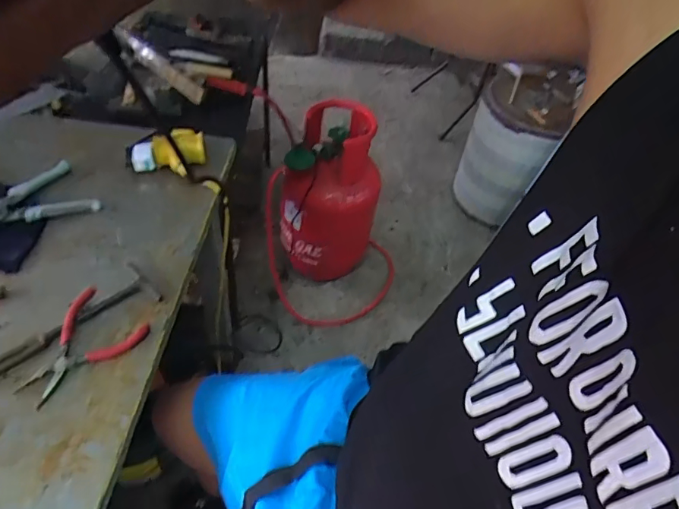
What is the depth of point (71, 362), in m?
0.584
